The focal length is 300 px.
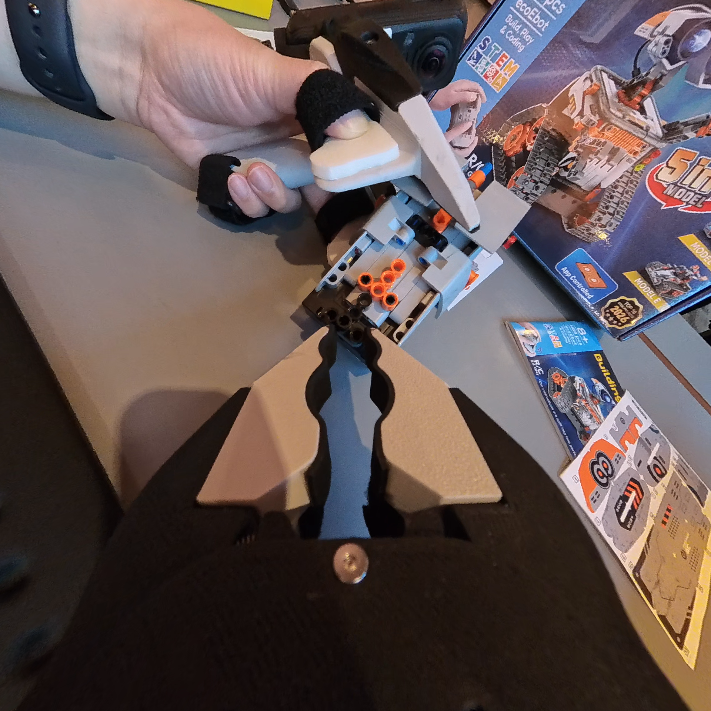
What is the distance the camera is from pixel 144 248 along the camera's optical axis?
171 millimetres

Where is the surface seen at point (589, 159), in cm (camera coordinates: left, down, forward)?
(-21.1, -17.7, 26.9)

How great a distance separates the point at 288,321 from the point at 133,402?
0.292ft

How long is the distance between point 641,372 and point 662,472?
120 millimetres

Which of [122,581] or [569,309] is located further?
[569,309]

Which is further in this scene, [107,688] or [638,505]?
[638,505]

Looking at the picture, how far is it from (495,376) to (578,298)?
148mm

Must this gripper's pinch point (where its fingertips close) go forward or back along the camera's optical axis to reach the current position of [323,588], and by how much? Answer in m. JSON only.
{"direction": "back", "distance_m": 0.106}

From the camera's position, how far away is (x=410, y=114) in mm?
131

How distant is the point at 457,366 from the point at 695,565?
239 mm

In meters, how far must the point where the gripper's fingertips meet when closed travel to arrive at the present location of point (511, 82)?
0.314

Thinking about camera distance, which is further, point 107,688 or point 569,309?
point 569,309

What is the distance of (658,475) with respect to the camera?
0.853ft

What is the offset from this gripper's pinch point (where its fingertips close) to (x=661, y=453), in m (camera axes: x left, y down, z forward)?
(-0.286, 0.104, 0.124)

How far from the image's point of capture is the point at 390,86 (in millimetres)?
135

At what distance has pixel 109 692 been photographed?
0.125 feet

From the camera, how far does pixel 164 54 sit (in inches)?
5.43

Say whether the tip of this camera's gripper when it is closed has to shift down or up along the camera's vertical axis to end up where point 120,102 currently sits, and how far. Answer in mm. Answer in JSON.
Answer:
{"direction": "up", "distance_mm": 122}

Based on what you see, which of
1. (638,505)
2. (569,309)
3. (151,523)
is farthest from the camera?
(569,309)

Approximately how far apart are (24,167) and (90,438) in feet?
0.526

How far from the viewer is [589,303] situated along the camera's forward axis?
0.973 ft

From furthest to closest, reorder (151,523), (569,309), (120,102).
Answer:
(569,309) → (120,102) → (151,523)

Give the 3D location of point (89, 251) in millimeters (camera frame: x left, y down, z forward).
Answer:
(141, -55, 158)

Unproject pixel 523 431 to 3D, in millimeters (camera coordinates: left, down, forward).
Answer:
(-126, 57, 224)

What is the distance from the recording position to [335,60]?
6.12 inches

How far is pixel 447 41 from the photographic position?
0.191 m

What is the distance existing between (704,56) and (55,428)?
467 mm
